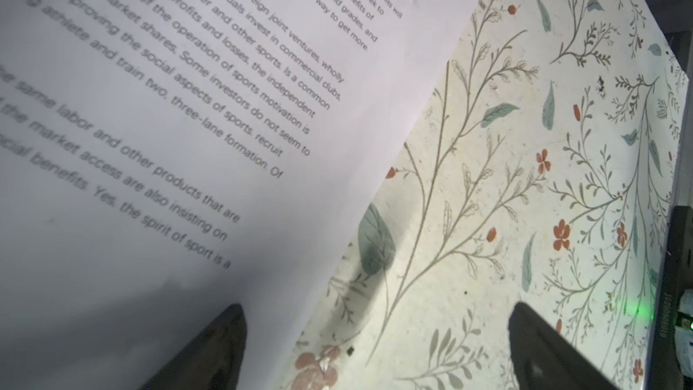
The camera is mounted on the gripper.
L/R offset to the paper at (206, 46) from the tips?
Options: left 5.7 centimeters | right 5.7 centimeters
left 5.7 centimeters
wrist view, fingers at the paper, up or down?
Options: up | down
up
Along the tool's pointing axis, how far past the tip is the paper?
Options: 4.5 centimeters | 7.4 centimeters
4.5 centimeters
